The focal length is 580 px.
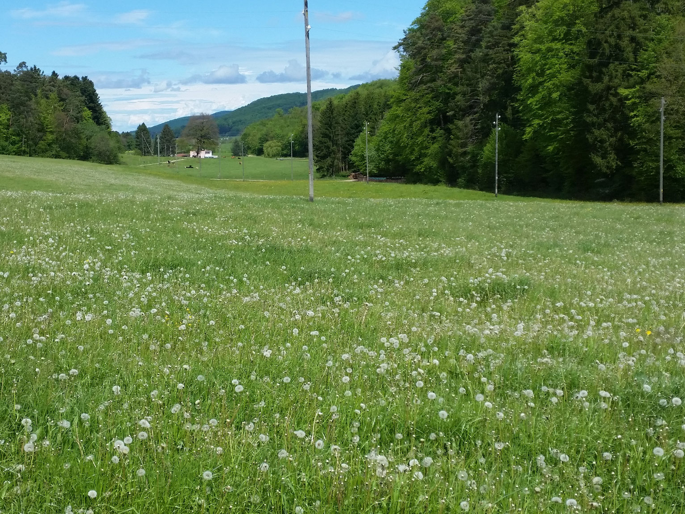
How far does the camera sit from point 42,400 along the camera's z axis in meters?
4.10

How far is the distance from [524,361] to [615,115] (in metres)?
60.6

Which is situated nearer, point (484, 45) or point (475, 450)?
point (475, 450)

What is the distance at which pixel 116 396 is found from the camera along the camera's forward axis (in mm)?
4231

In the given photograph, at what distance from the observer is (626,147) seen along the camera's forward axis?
60.3 m

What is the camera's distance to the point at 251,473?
135 inches

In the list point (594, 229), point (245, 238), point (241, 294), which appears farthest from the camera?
point (594, 229)

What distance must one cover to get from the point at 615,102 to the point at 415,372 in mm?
60714

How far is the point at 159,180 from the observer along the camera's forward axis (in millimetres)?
71479

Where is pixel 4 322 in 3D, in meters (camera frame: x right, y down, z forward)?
(-3.49, 0.67, 5.83)

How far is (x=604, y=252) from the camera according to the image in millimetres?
14800

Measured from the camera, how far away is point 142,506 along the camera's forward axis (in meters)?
3.10

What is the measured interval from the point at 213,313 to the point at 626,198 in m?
61.1

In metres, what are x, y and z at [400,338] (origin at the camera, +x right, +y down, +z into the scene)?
(0.61, 0.87, 6.28)

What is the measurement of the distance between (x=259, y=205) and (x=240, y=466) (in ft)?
67.6

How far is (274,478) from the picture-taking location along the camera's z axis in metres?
3.39

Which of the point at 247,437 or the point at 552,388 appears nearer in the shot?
the point at 247,437

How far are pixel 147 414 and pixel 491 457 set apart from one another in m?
2.33

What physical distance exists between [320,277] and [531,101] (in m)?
61.6

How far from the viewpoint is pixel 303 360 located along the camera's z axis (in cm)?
534

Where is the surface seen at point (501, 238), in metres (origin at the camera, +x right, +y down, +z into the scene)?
(4.45, -0.52, 16.63)

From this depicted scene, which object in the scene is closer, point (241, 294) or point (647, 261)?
point (241, 294)

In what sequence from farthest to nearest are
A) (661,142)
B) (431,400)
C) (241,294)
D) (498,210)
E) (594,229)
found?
1. (661,142)
2. (498,210)
3. (594,229)
4. (241,294)
5. (431,400)
